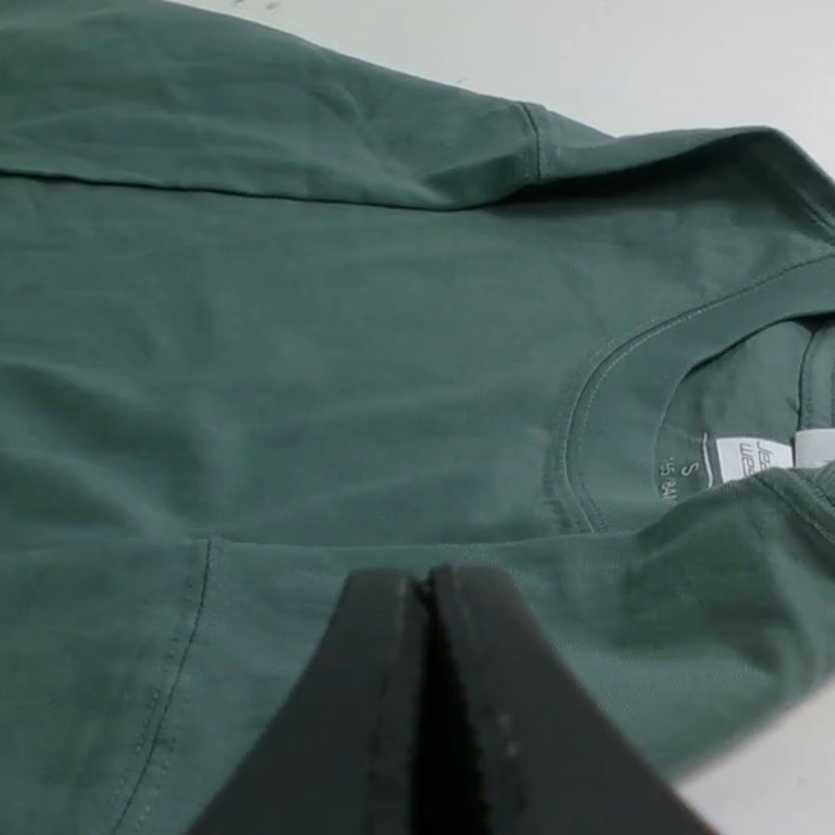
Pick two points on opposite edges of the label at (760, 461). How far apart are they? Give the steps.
True size ≈ 2.1 cm
Opposite edges: (707, 461), (791, 461)
Apparent size = 791 − 707 = 84 px
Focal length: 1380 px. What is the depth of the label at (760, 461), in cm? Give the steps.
Distance = focal length × true size / apparent size = 1380 × 2.1 / 84 = 34.5 cm
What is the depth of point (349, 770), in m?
0.083
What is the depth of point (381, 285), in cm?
42.7
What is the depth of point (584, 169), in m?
0.451
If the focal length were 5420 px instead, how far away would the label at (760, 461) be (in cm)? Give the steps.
Distance = focal length × true size / apparent size = 5420 × 2.1 / 84 = 135.5 cm
